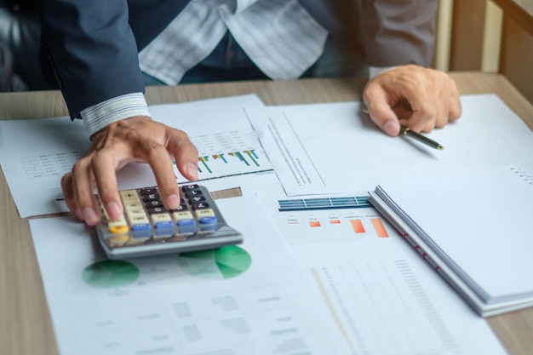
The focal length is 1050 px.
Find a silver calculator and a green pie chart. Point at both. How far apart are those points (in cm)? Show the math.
Silver calculator: at (163, 225), depth ~ 100.0 cm
Green pie chart: at (215, 262), depth ~ 99.7 cm
Offset in the image plane ~ 6.1 cm
Depth offset = 100.0 - 99.7 = 0.3 cm
Total distance = sqrt(offset in the image plane**2 + depth offset**2) = sqrt(6.1**2 + 0.3**2) = 6.1 cm
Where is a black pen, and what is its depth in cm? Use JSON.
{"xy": [416, 135], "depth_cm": 126.8}
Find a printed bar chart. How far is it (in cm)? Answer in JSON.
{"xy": [332, 219], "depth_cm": 108.7}
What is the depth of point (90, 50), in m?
1.19
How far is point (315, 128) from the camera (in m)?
1.29
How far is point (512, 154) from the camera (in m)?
1.24
